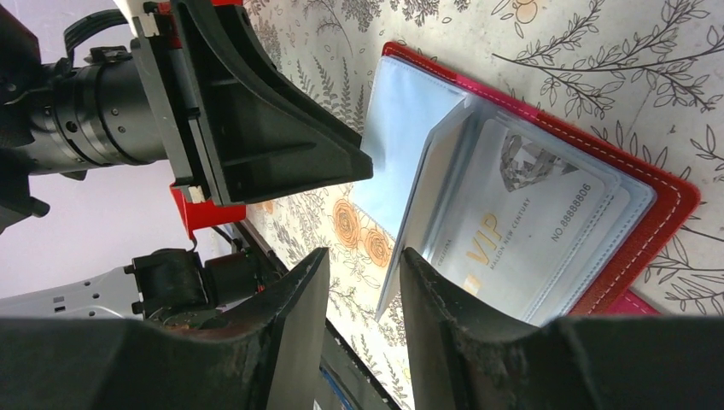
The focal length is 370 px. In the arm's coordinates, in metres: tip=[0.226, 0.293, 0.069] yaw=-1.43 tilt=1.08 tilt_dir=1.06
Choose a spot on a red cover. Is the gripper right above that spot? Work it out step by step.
Red cover: at (677, 194)
Spot straight below the gripper: (455, 228)
Offset right in the picture ≈ 0.078 m
Offset up in the picture ≈ 0.032 m
Picture right, in the arm's axes = (cos(yaw), sin(yaw)) = (cos(-1.43), sin(-1.43)) = (0.140, -0.990)
Picture up, in the arm's axes = (-sin(yaw), cos(yaw)) = (0.990, 0.140)
Move = offset right × picture right + offset up × picture up = 0.078 × (0.140, -0.990) + 0.032 × (0.990, 0.140) = (0.043, -0.073) m
Goal = tip + move = (0.226, 0.293) + (0.043, -0.073) = (0.269, 0.220) m
Length of the move = √(0.043² + (-0.073)²) = 0.085 m
Lined up (within 0.02 m)? 0.085 ≥ 0.02, so no
